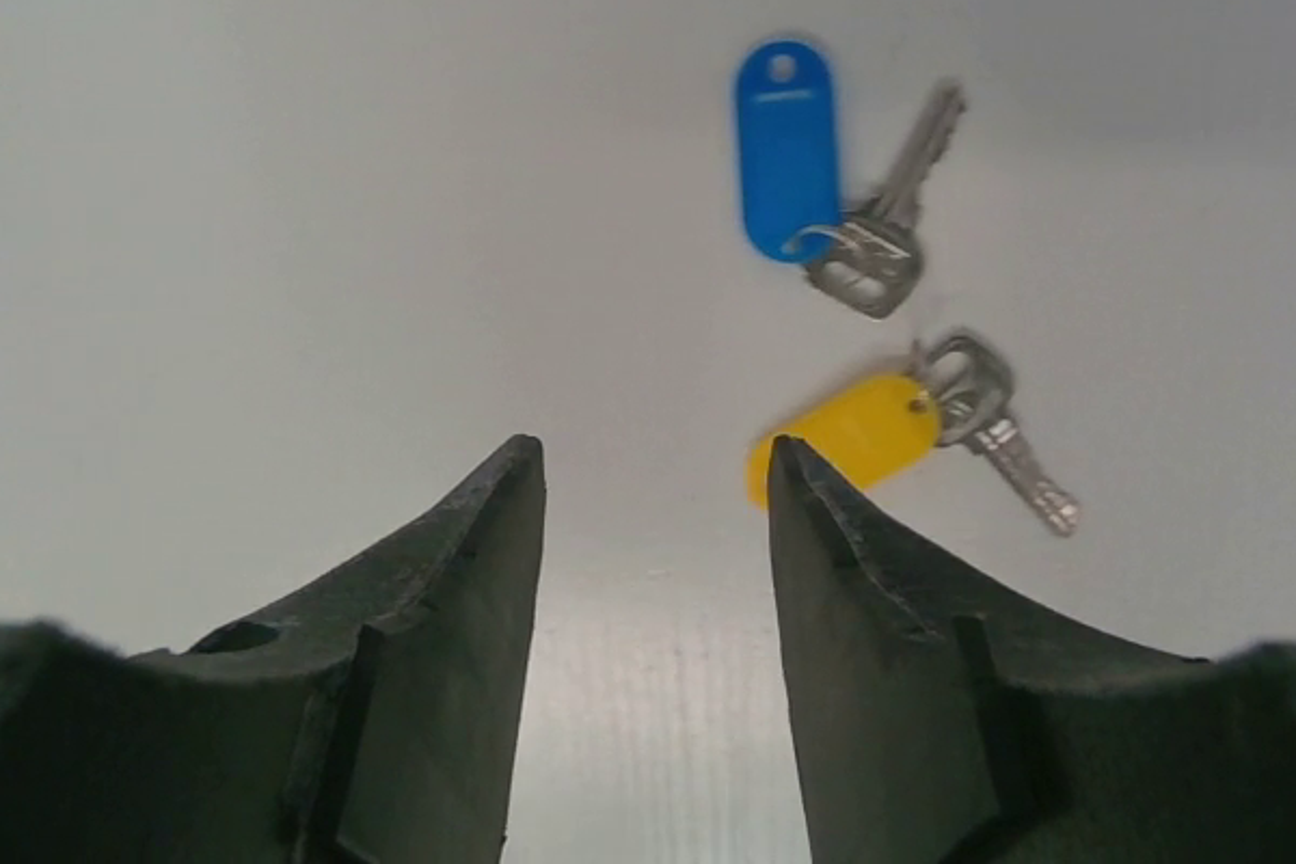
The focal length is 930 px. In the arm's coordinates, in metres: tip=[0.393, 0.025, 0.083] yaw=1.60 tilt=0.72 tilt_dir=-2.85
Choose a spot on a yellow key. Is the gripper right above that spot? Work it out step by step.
Yellow key: at (869, 426)
Where the gripper would land: (725, 356)
Offset right in the image: about 0.035 m
Offset up in the image: about -0.014 m
Image right, in the arm's axes = (cos(yaw), sin(yaw)) = (cos(1.60), sin(1.60)) = (-0.029, 1.000)
Image up, in the arm's axes = (-sin(yaw), cos(yaw)) = (-1.000, -0.029)
Move = offset right * image right + offset up * image up = 0.035 * (-0.029, 1.000) + (-0.014) * (-1.000, -0.029) = (0.013, 0.035) m
Target = tip + move = (0.393, 0.025) + (0.013, 0.035) = (0.406, 0.060) m
Length of the move = sqrt(0.013^2 + 0.035^2) = 0.037 m
Lined up (within 0.02 m)? 0.037 >= 0.02, so no
